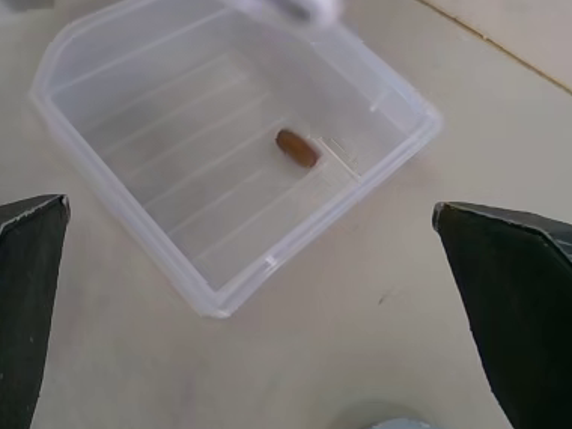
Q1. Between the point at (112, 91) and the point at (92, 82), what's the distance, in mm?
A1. It's about 9 millimetres.

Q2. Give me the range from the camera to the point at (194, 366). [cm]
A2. About 18.7 centimetres.

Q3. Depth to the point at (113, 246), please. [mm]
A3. 195 millimetres.

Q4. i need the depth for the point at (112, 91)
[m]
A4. Somewhere near 0.226 metres.

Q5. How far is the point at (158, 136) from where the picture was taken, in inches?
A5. It's about 8.8 inches away.

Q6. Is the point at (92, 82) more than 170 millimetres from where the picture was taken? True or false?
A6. true

